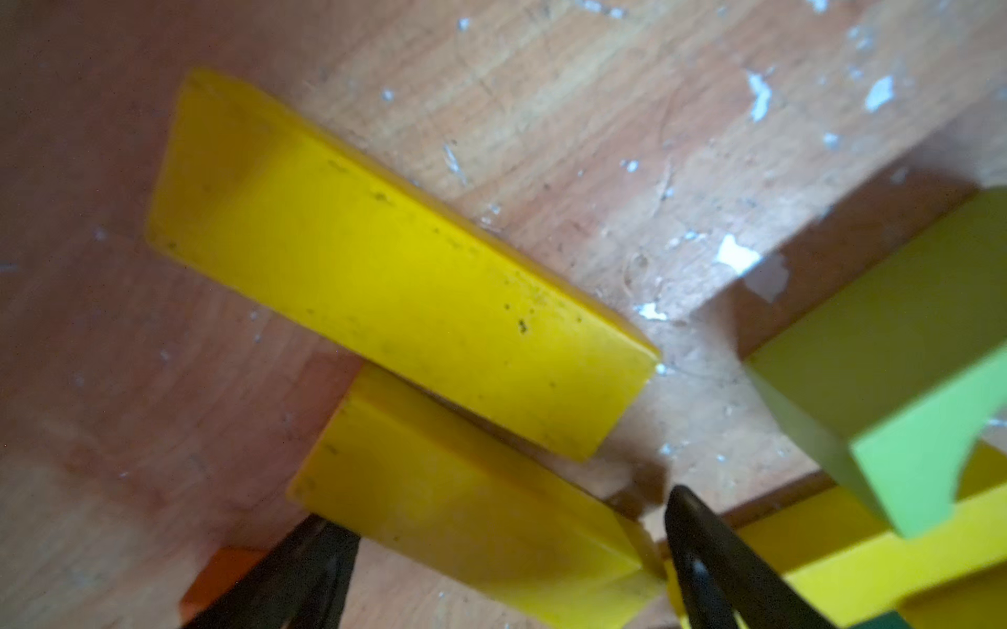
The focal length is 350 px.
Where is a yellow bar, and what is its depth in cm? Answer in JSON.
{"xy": [278, 210], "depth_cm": 5.9}
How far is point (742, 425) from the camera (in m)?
0.092
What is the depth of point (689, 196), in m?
0.073
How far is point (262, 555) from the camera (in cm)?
9.7
